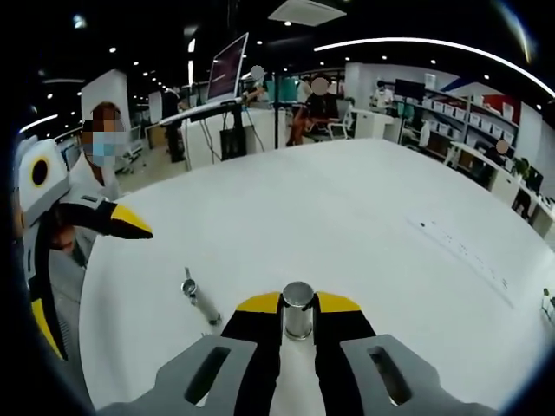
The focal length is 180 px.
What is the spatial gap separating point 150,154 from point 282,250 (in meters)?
4.97

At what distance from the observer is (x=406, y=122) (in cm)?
305.2

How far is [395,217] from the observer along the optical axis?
286 mm

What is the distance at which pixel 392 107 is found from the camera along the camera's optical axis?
3363 mm

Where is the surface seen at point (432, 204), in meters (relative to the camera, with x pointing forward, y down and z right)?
(0.321, -0.015, 0.320)

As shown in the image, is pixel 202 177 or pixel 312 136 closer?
pixel 202 177

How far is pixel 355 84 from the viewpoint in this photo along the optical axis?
429.7 centimetres

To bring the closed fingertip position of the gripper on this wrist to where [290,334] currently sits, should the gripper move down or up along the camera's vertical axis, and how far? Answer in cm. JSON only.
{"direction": "down", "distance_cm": 4.7}

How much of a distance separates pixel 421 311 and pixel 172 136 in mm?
3776

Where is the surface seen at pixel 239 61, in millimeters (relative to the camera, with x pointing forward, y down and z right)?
(412, -467, -153)

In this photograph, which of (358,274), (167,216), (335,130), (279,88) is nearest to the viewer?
(358,274)

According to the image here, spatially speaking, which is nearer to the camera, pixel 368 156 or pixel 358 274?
pixel 358 274

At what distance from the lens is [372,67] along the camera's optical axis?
3.75 m

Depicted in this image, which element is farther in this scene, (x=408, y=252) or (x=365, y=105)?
(x=365, y=105)

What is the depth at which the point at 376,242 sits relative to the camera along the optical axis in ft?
0.79

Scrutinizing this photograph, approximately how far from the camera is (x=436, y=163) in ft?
1.96

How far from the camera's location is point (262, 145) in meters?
2.00

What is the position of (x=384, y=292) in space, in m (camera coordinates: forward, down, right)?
(0.173, 0.092, 0.108)

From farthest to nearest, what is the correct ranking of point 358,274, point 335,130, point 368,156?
point 335,130, point 368,156, point 358,274

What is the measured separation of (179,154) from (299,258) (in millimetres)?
3572

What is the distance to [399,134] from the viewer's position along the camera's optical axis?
303.4 cm

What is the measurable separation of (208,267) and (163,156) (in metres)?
4.15

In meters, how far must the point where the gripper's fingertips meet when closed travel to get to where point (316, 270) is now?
0.08

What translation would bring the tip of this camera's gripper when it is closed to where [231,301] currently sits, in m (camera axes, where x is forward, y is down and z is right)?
(0.044, 0.032, -0.065)

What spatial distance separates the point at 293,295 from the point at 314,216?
0.625 feet

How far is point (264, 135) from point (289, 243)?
1.95 meters

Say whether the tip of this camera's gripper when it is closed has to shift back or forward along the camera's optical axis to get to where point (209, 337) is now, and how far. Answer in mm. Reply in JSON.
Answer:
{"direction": "back", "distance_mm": 73}
